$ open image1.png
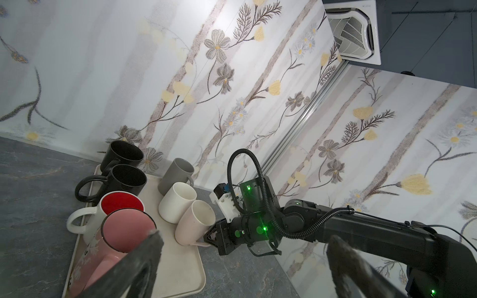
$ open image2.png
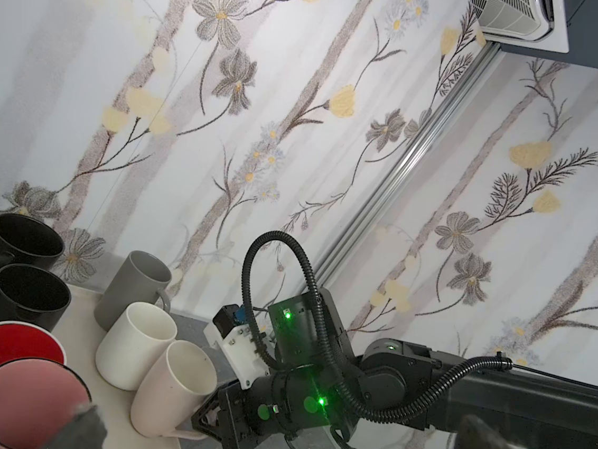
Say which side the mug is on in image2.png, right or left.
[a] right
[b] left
[b]
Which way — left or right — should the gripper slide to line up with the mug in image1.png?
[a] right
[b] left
[b]
